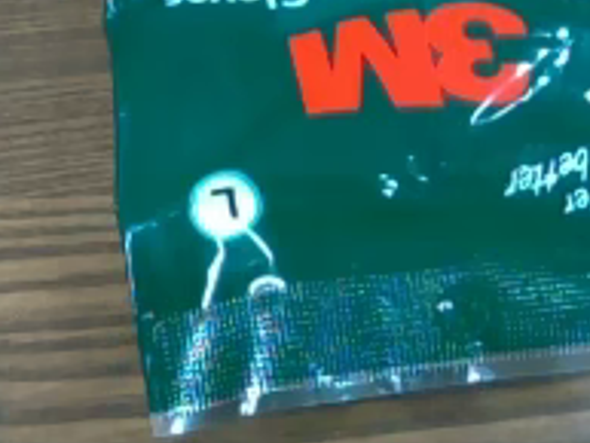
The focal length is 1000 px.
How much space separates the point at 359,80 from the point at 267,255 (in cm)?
4.9

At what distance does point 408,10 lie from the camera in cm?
24.5

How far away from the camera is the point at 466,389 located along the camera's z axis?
0.236 meters

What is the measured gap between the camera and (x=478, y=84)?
0.236 metres

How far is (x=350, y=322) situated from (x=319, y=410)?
0.027 metres

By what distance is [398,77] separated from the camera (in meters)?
0.235

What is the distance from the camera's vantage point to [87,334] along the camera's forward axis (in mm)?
224

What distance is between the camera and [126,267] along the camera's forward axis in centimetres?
21.3

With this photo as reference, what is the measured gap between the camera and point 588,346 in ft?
0.716

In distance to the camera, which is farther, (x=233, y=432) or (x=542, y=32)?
(x=542, y=32)

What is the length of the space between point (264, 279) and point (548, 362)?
0.064 meters

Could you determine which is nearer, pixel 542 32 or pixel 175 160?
pixel 175 160

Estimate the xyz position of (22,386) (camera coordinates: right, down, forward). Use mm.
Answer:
(-60, 36, 216)

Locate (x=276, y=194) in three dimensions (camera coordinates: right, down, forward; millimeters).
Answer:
(-4, -6, 219)

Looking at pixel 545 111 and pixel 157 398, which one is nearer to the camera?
pixel 157 398

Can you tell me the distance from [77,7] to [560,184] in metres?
0.132

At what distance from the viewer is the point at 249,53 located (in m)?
0.237

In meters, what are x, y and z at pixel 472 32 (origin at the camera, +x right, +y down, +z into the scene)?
(0.042, -0.046, 0.242)

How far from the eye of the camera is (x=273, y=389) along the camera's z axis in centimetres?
20.5

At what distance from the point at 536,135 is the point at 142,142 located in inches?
3.58

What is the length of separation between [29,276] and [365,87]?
9.0 cm
